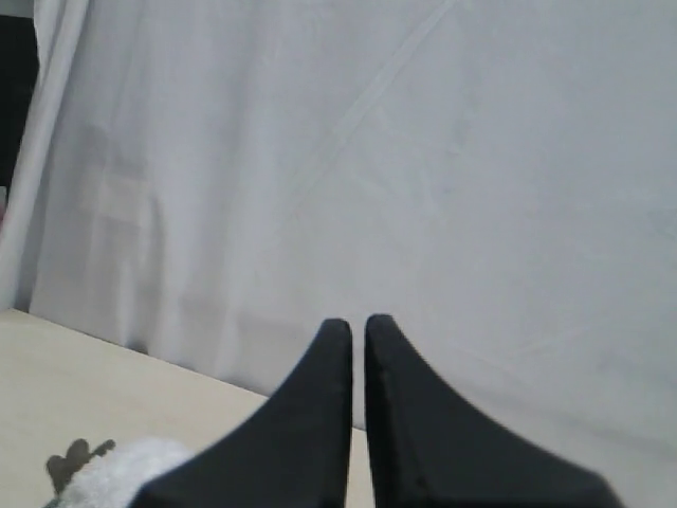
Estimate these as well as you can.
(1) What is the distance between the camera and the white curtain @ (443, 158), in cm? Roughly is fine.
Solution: 73 cm
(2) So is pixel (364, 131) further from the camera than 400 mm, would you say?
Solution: yep
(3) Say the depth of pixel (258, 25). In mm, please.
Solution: 756 mm
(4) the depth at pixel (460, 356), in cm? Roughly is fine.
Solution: 77 cm
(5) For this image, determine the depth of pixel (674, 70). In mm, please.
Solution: 648 mm
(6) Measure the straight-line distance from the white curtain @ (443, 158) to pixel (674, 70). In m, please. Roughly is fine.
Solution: 0.29 m
